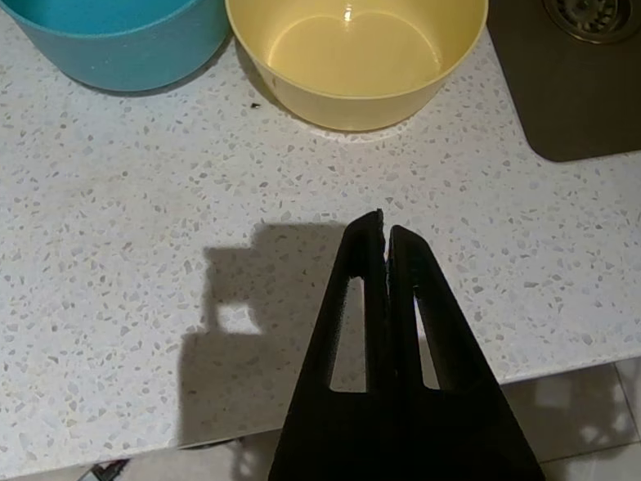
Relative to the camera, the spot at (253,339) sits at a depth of 10 inches.
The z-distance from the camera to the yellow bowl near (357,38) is 12 inches.
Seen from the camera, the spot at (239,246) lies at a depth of 10 inches.
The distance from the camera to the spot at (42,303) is 10 inches.
